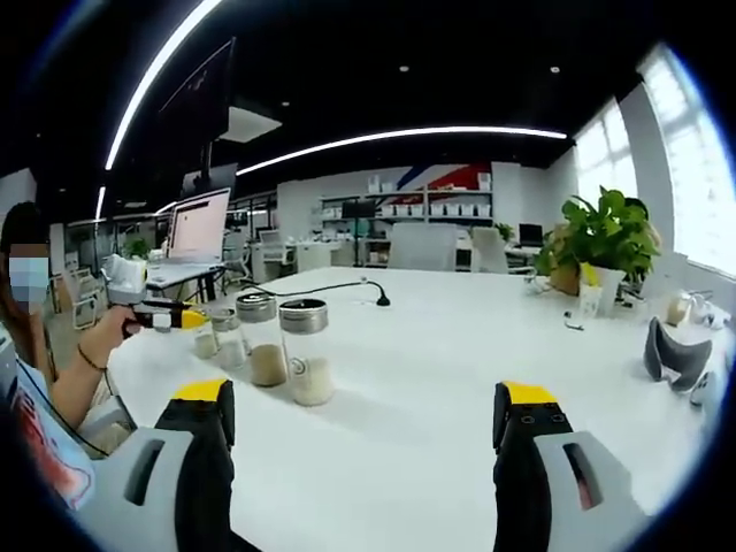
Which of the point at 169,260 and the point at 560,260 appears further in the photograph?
the point at 169,260

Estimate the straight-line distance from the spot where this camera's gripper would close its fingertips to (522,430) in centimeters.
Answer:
8.2

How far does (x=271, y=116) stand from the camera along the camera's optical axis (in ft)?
8.540

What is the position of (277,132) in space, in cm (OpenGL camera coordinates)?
(-146.7, 237.3, -337.8)

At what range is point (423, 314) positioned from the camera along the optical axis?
0.576 metres

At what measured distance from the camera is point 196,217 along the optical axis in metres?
0.691

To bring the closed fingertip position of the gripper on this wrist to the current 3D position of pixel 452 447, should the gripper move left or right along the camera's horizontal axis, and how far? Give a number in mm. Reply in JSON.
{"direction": "right", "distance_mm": 75}

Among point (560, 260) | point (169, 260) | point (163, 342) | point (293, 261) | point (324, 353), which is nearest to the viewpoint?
point (324, 353)

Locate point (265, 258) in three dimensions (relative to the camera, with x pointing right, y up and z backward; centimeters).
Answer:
(-171.9, 27.7, -391.4)

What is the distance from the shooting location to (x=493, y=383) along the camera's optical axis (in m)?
0.280

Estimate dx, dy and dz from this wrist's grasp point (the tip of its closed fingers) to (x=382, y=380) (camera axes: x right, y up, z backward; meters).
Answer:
(0.013, -0.094, -0.192)

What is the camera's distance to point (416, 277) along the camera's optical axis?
103.0cm

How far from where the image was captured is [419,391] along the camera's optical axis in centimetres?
28.6

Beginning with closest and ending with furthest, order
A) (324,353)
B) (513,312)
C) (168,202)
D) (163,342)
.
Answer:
(324,353)
(163,342)
(513,312)
(168,202)

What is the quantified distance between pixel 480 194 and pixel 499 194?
44.1 cm

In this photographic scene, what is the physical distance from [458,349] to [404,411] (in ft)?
0.615

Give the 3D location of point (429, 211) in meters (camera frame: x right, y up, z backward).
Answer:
(1.391, 1.373, -5.012)

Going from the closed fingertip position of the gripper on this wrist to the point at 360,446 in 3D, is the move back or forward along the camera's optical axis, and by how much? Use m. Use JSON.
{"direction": "forward", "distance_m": 0.070}

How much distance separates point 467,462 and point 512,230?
3.420 metres

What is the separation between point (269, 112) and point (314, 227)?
3.579 metres

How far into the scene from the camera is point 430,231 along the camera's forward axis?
154.1 cm

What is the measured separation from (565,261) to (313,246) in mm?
3557

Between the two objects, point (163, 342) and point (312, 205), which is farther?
point (312, 205)

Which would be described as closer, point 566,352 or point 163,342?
point 566,352

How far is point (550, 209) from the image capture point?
153.09 inches

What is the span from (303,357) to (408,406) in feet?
0.456

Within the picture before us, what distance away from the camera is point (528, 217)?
4.147m
